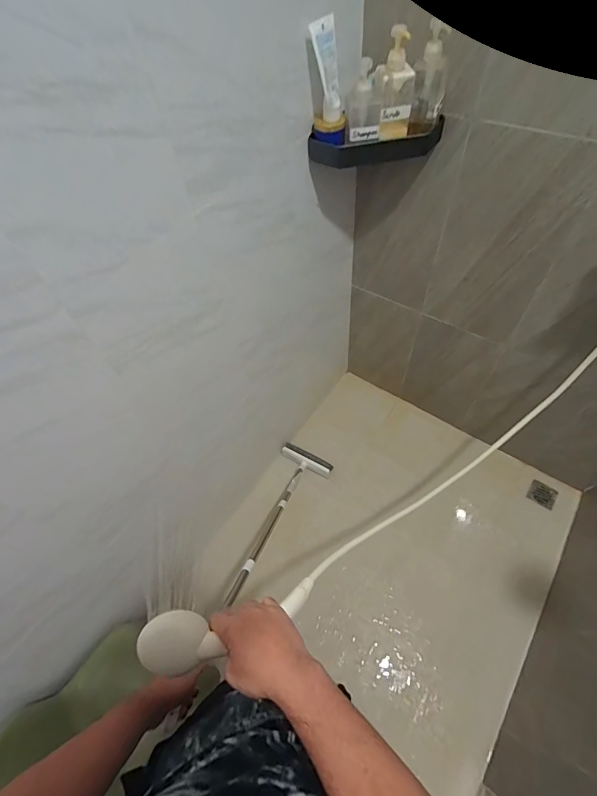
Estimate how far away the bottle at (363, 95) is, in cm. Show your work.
Opposite edges: (363, 56), (363, 142)
Real size ≈ 17.9 cm
Apparent size = 142 - 56 = 86 px
Focal length ≈ 370 px
Depth = focal length * real size / apparent size = 370 * 17.9 / 86 = 77.0 cm
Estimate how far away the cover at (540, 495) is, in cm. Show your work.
Opposite edges: (528, 488), (556, 502)
Real size ≈ 11.7 cm
Apparent size = sqrt((556 - 528)^2 + (502 - 488)^2) = 31 px
Depth = focal length * real size / apparent size = 370 * 11.7 / 31 = 139.6 cm
